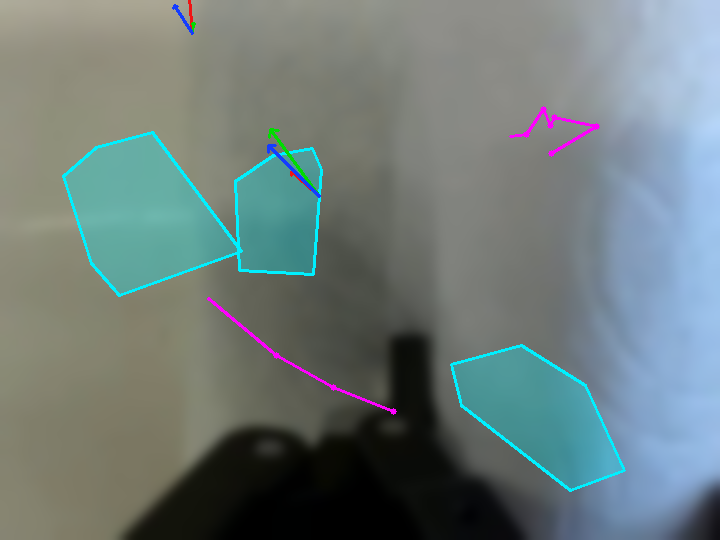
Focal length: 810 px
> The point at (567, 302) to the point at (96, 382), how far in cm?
About 13.3 centimetres.
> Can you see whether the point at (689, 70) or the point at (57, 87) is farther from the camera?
The point at (57, 87).
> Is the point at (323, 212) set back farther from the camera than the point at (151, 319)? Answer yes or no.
No.
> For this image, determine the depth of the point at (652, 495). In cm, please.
About 11.7 centimetres.
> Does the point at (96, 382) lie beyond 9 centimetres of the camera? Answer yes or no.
Yes.
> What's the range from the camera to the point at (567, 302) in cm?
About 12.0 centimetres.
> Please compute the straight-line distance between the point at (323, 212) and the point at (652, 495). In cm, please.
About 8.5 centimetres.
